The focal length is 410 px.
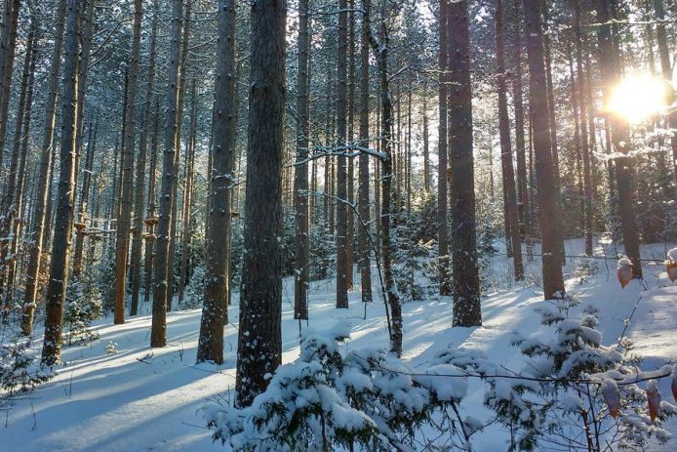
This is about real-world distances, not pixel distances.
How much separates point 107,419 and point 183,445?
1225 mm

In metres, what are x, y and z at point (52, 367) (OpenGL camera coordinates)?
(-4.46, -2.20, -6.44)

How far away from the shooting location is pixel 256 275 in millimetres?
3615

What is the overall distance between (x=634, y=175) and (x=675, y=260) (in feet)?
63.2

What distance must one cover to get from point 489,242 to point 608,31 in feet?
39.6

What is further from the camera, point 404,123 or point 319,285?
point 404,123

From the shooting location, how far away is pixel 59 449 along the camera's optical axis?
142 inches

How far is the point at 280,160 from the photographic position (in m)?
3.82

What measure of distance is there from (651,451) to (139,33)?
13279 millimetres

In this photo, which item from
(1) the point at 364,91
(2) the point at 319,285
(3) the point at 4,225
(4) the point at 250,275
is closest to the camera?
(4) the point at 250,275

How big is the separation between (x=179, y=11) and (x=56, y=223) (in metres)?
4.63

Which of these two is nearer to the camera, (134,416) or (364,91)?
(134,416)

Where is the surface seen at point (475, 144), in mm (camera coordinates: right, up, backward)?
(8391, 4952, -25318)

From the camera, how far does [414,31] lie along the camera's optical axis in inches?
690

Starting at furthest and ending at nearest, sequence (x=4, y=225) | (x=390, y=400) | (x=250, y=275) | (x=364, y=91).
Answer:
(x=364, y=91)
(x=4, y=225)
(x=250, y=275)
(x=390, y=400)

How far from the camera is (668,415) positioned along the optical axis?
2229 millimetres

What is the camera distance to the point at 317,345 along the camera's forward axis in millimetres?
2327

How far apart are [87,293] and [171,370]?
32.6 feet

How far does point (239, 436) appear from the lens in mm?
1960

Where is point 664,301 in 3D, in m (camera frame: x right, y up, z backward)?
(5.01, -1.15, -6.35)

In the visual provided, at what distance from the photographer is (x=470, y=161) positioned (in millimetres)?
7138

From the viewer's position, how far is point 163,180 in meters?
8.35

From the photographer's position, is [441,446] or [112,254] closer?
[441,446]
